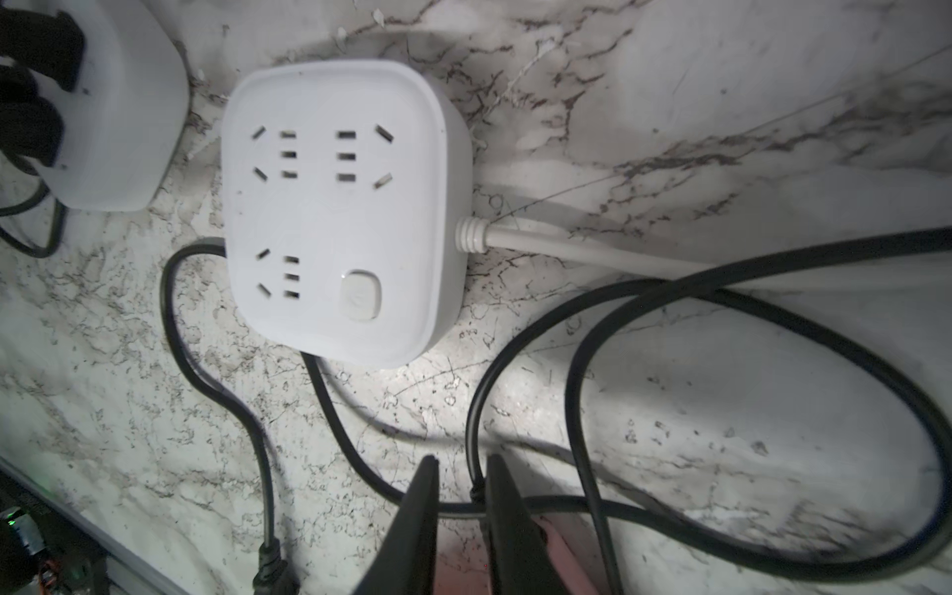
Input: Give the black plug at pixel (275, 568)'s location relative to the fingertip point as (x, y, z) in metres; axes follow the camera with x right, y down, z forward.
Output: (-0.105, 0.094, 0.089)
